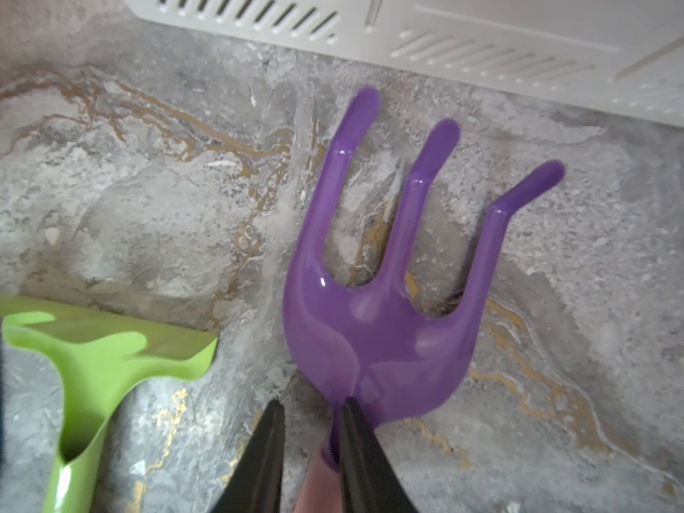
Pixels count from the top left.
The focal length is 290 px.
How far off is the lime-green rake seen at x=98, y=350 from whoever took this picture?
Answer: Approximately 8.9 cm.
Distance, the purple hand rake seen at x=368, y=337 to the lime-green rake seen at x=98, y=350?
Answer: Approximately 9.1 cm.
please estimate depth for the surface at x=33, y=106
Answer: Approximately 9.4 cm.
Tell me which of the surface at x=576, y=421 and the purple hand rake seen at x=368, y=337 is more distant from the lens.
Answer: The surface at x=576, y=421.
how far behind the surface at x=511, y=52, depth-wise, is the surface at x=499, y=139?
Answer: Approximately 2.3 cm.
How distant is the surface at x=467, y=157 from the surface at x=576, y=421?
Answer: Approximately 10.7 cm.
dist the surface at x=499, y=139 to the surface at x=511, y=52?
Answer: Approximately 3.0 cm.
How far away does the surface at x=467, y=157 sit from the point where this was shot?
Answer: Approximately 11.6 cm.
